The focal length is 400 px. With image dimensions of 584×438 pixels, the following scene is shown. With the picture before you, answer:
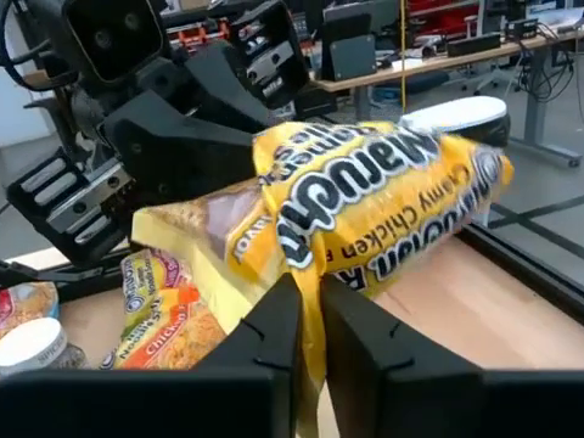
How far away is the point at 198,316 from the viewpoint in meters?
0.337

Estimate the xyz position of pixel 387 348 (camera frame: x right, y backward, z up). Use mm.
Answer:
(15, -65, -21)

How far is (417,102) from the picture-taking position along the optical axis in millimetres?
3253

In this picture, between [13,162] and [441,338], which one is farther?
[13,162]

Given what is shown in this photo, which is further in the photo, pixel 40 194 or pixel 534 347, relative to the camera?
pixel 534 347

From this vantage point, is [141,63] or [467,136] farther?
[467,136]

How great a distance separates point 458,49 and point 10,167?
176.41 inches

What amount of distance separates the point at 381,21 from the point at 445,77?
128.4cm

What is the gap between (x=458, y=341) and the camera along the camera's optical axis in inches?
13.36

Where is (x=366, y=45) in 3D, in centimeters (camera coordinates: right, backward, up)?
(36.6, -197.2, 85.6)

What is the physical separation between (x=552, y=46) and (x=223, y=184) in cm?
275.2

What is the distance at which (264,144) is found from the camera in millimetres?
127

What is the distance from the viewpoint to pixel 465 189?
0.129m

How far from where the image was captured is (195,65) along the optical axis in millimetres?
196

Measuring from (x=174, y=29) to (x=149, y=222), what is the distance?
1985 mm

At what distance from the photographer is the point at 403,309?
0.383 meters

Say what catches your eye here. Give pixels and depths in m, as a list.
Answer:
- wrapper (365, 231): 0.109 m

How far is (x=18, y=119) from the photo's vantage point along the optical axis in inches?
183.97
